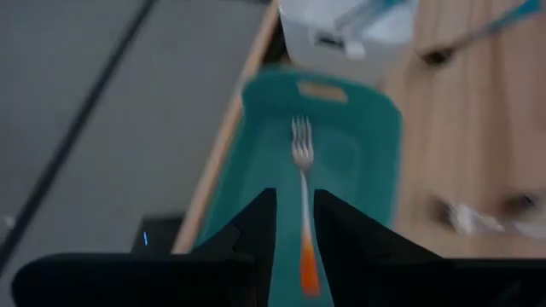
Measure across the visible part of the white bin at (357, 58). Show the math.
Physical size ≈ 12.8 cm
Edge pixels: (286, 42), (409, 42)
Size in the image = 409 - 286 = 123 px
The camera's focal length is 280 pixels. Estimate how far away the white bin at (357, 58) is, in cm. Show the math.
Distance = focal length × physical size / size in the image = 280 × 12.8 / 123 = 29.1 cm
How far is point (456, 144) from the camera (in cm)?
29.8
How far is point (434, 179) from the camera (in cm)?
28.7
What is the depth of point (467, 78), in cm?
32.4
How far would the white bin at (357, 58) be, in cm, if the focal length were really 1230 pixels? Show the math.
Distance = focal length × physical size / size in the image = 1230 × 12.8 / 123 = 128.0 cm
